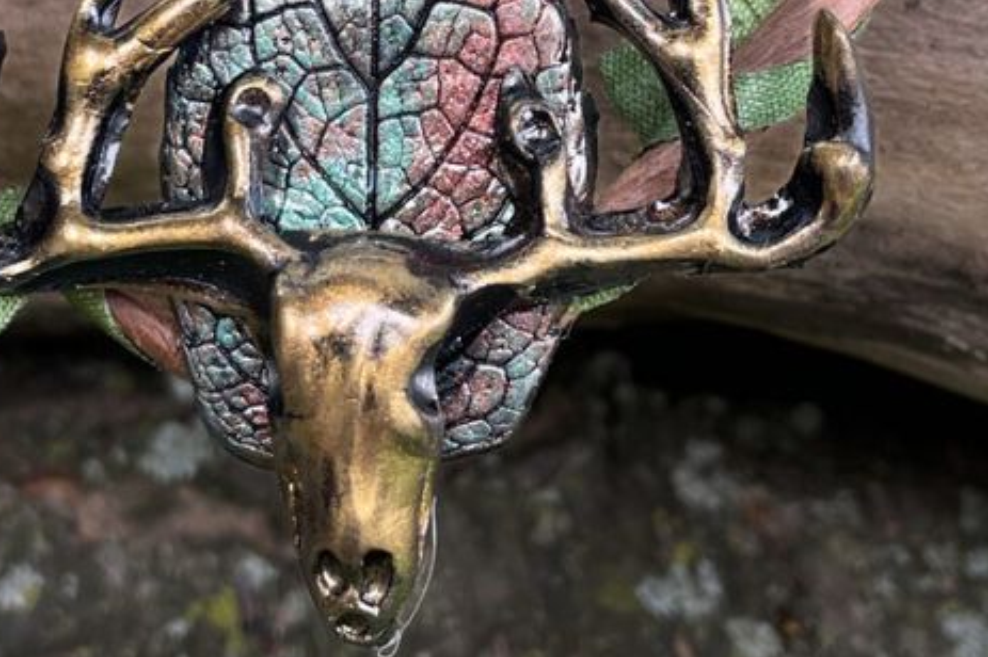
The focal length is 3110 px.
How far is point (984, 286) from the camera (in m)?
0.328
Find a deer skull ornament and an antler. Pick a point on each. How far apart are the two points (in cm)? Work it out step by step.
Deer skull ornament: pixel (380, 165), depth ≈ 30.1 cm
Antler: pixel (703, 143), depth ≈ 28.9 cm
Gap across the image ≈ 3.0 cm
Depth gap = 30.1 - 28.9 = 1.2 cm
Straight-line distance = √(gap across the image² + depth gap²) = √(3.0² + 1.2²) = 3.2 cm
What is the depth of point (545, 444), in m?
0.367
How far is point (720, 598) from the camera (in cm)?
35.4
